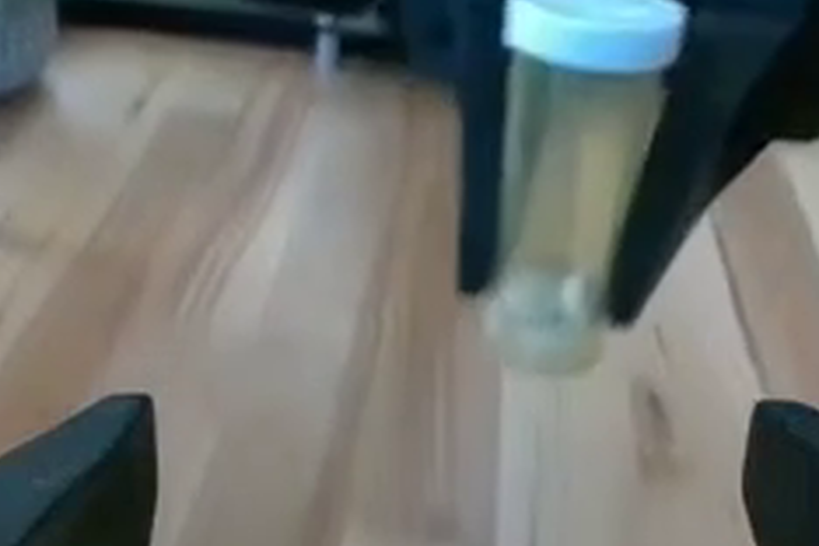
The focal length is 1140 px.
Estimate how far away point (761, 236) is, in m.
0.479
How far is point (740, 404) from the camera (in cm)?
38.3
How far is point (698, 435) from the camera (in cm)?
36.7
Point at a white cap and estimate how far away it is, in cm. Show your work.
Location: (586, 22)
Edge pixels: (505, 24), (684, 24)
Span in the image = 684 - 505 = 179 px
Physical span ≈ 2.6 cm
Depth = focal length × physical span / span in the image = 1140 × 2.6 / 179 = 16.6 cm
